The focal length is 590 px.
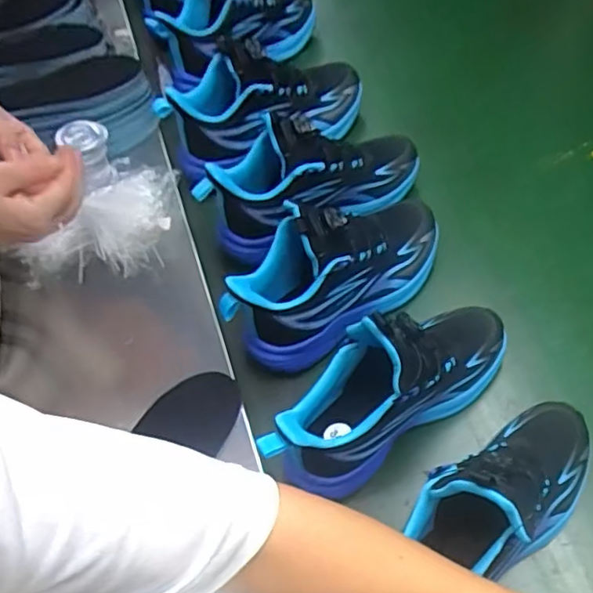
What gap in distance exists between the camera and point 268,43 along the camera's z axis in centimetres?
90.9

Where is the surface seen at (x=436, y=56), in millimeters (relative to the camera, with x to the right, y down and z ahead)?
(221, -356, 948)

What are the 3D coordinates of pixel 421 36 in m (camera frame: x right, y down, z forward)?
(0.202, -0.392, 0.971)

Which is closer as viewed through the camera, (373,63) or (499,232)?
(499,232)

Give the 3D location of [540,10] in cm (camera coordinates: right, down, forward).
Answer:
(41.5, -47.0, 102.4)

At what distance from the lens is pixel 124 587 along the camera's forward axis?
0.832ft

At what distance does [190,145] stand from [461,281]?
14.09 inches

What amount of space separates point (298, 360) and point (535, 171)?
0.422 meters

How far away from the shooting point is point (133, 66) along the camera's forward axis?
0.812 m

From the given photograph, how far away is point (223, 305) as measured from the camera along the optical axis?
560mm

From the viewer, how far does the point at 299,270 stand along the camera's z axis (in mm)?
620

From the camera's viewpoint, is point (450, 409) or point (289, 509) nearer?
point (289, 509)

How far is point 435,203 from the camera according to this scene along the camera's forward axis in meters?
0.729

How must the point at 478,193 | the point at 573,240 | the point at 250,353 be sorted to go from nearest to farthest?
the point at 250,353 < the point at 573,240 < the point at 478,193

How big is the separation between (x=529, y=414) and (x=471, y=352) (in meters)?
0.080

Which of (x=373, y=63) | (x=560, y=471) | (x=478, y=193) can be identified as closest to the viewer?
(x=560, y=471)

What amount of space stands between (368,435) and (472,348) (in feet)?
0.458

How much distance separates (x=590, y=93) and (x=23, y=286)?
862 millimetres

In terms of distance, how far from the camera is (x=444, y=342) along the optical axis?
1.736 feet

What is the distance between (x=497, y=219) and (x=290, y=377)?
0.330m

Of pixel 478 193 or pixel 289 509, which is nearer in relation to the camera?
pixel 289 509

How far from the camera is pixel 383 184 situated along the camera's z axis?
0.711 m

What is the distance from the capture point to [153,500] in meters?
0.257
